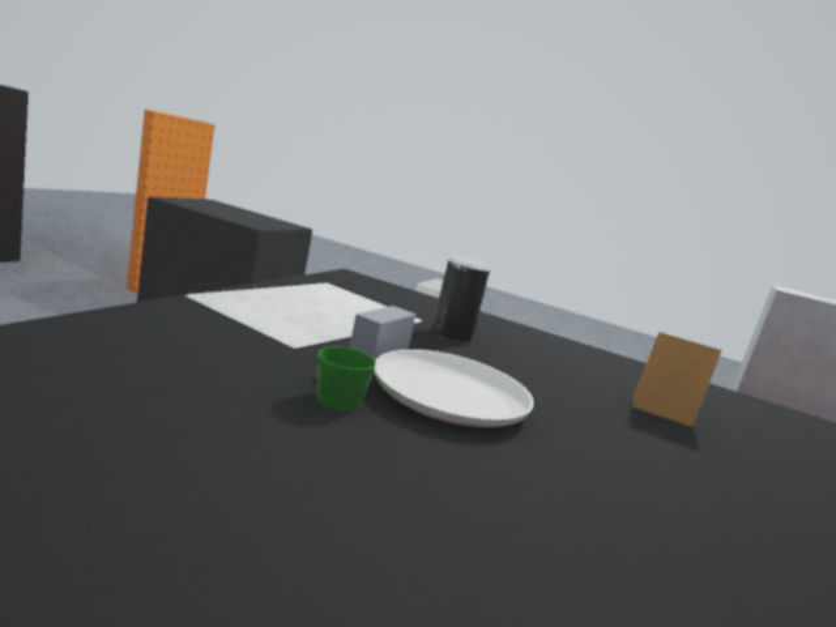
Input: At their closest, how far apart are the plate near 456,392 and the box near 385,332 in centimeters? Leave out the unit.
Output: 1.2
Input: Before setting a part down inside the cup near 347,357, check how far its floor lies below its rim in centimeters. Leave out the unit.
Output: 4.1
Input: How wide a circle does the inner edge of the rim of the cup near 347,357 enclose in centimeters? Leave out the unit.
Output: 5.5
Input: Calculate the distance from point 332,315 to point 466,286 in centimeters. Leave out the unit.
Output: 20.5
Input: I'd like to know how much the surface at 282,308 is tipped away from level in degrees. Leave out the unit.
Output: 0
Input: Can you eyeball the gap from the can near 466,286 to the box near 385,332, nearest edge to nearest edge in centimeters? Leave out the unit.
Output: 11.1
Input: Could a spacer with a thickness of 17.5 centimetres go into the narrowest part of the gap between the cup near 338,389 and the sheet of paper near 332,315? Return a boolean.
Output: False
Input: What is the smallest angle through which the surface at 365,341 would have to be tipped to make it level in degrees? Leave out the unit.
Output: 90
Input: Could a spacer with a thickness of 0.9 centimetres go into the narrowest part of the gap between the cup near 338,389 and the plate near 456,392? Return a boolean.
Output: True
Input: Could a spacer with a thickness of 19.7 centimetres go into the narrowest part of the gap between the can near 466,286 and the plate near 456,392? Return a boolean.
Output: False
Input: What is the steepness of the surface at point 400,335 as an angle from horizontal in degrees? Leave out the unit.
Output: 90
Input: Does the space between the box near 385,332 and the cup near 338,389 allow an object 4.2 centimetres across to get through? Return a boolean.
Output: True
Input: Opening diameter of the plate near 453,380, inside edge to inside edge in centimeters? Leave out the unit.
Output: 17.7
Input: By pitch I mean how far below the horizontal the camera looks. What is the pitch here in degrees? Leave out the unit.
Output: 14
